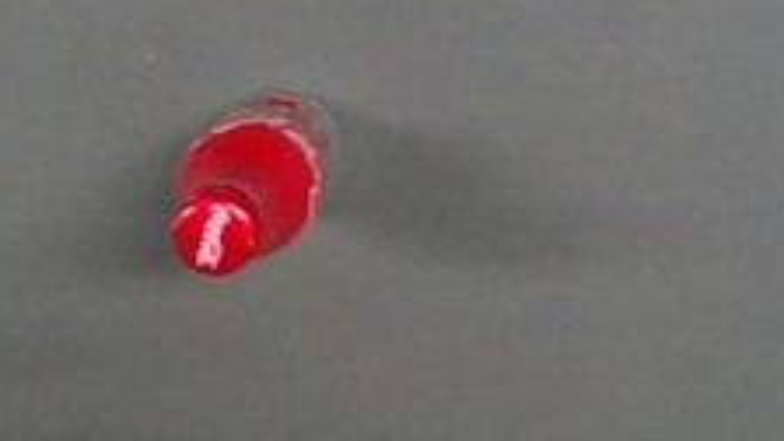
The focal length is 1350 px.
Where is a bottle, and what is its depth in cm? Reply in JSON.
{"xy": [253, 176], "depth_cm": 46.5}
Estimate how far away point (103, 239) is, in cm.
61.9
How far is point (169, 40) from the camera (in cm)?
60.7
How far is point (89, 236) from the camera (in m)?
0.618
